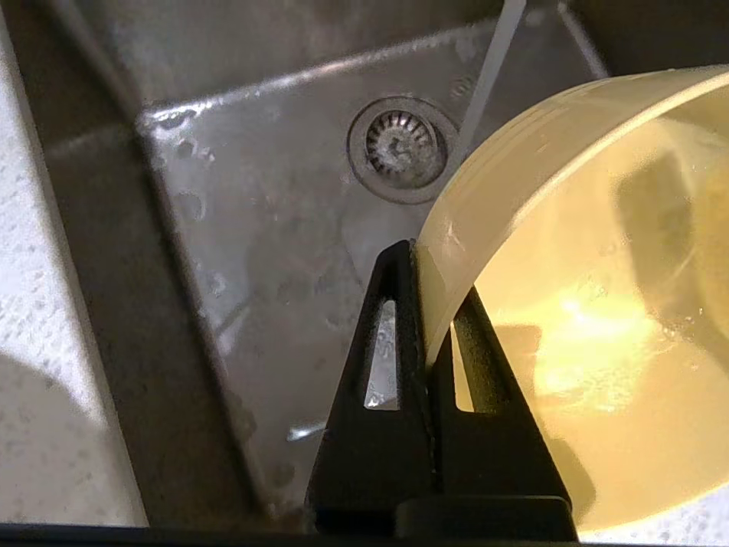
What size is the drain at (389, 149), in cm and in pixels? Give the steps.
True size ≈ 10.2 cm
Edges: (347, 149), (450, 151)
Size in pixels = sqrt((450 - 347)^2 + (151 - 149)^2) = 103 px
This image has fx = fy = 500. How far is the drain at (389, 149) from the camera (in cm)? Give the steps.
Depth = focal length * true size / size in pixels = 500 * 10.2 / 103 = 49.5 cm
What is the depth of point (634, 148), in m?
0.14
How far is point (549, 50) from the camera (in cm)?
53.4
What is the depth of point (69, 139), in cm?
28.0
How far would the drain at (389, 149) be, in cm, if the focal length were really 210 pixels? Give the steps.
Depth = focal length * true size / size in pixels = 210 * 10.2 / 103 = 20.8 cm
